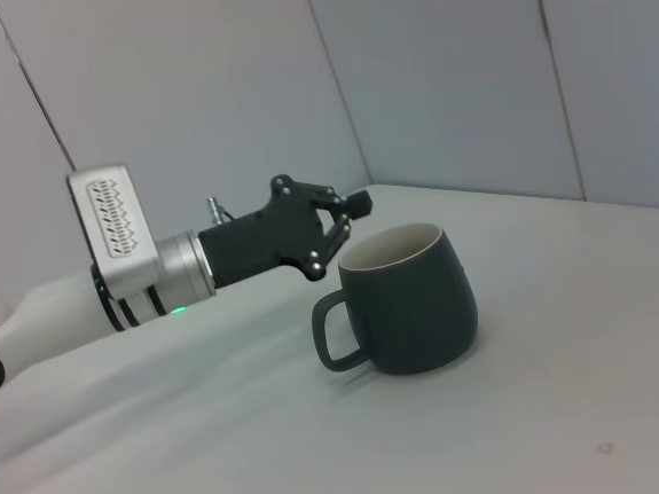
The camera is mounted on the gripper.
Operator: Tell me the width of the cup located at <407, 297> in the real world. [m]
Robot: Something like 0.115 m.
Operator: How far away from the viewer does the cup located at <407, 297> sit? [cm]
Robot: Looks like 47.0 cm.
